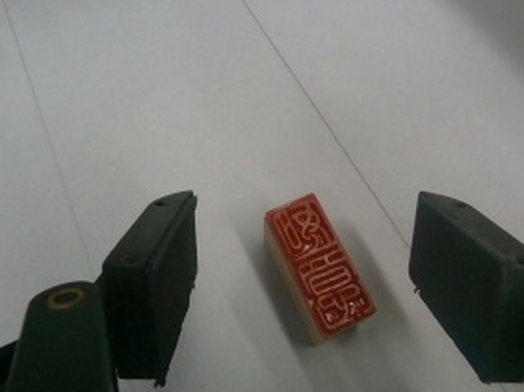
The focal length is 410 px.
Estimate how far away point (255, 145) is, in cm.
14.5
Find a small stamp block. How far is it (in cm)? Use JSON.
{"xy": [318, 266], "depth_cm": 10.4}
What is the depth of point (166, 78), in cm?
15.6
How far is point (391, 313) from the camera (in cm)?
12.2
